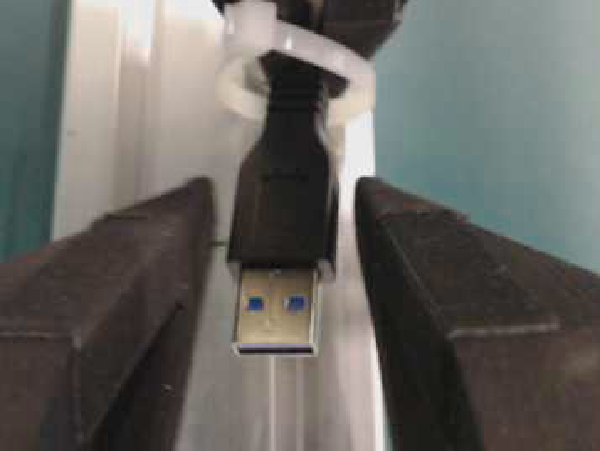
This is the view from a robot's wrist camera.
Find the distance between point 44,0 and the camera. Use m.
0.230 metres

Work out how far point 503,68 is from the camera's viewpoint. Use m.
0.224 metres

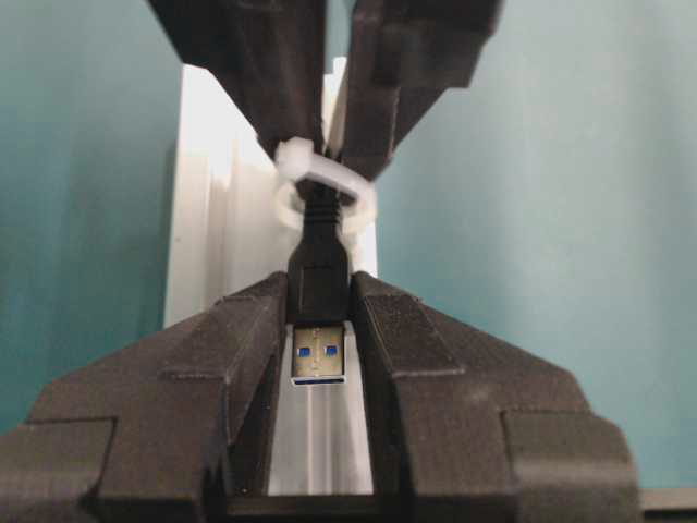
Find the distance between point 261,182 and the camera. Use m.
0.212 metres

Work out how far point 493,325 is from the camera's viewpoint. Use m.
0.208 metres

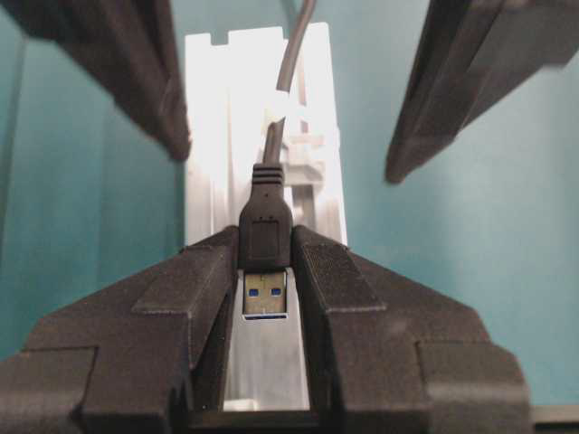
Find the distance between point 73,167 and the camera. Use m.
0.250 metres

Work out how far point 171,186 is from the camera's viewpoint. Use m.
0.244 metres

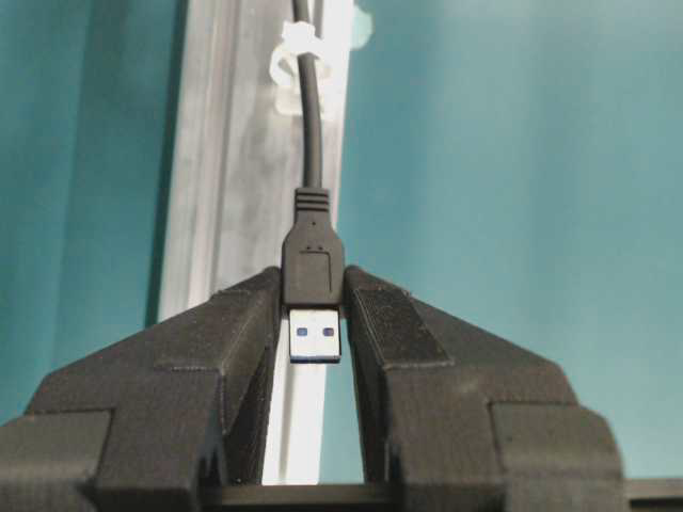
Find the distance between point 159,118 and the camera. Use m.
0.268 metres

Work out how far point 554,303 is from the camera's viewpoint. Use m.
0.271 metres

